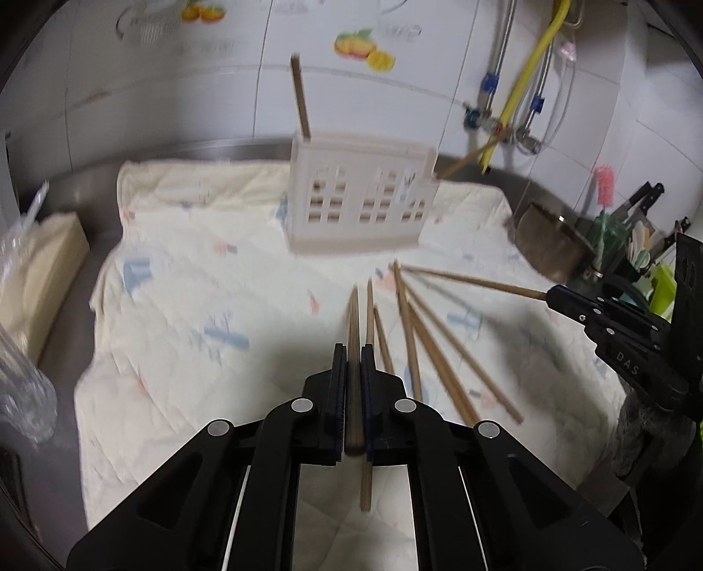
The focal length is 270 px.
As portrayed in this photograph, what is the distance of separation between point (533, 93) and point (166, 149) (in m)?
0.681

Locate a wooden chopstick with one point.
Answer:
(353, 325)

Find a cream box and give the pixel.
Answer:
[35,272]

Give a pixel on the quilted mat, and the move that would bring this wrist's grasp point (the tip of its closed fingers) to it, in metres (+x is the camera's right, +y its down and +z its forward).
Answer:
[185, 308], offset (-0.170, -0.010, 0.104)

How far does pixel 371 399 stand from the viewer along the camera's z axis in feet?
0.260

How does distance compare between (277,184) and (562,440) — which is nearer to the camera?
(562,440)

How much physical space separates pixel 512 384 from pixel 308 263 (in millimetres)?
272

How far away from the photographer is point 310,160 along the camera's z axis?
25.0 cm

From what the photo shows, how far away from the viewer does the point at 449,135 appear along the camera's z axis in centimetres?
43.7

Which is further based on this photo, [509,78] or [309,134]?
[509,78]

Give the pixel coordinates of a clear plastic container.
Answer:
(22, 395)

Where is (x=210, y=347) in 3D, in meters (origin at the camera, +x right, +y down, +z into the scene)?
(-0.128, 0.057, 0.213)

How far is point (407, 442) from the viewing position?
0.063 metres

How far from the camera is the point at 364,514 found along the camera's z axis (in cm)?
13.8

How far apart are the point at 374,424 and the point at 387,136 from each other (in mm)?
447

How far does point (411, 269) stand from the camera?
35.0 centimetres

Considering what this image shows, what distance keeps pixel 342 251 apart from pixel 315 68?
27.4 cm

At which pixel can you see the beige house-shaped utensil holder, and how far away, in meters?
[360,202], 0.304 meters

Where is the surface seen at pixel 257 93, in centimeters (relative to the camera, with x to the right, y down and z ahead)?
(-13.6, -26.7, 29.2)

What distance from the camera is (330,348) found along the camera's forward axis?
0.791 feet

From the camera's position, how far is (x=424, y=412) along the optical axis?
0.227 feet
